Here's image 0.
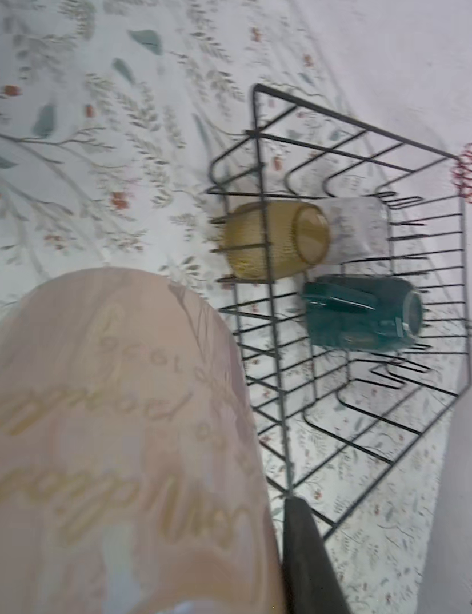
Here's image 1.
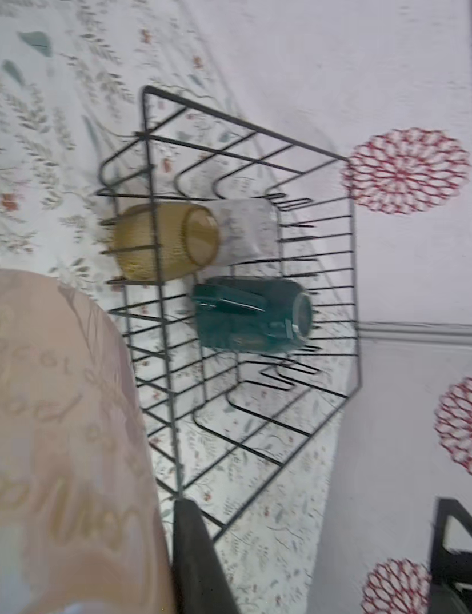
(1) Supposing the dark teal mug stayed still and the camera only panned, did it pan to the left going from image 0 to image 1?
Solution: no
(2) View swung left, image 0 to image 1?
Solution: no
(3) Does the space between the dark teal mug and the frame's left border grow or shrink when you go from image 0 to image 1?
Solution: shrink
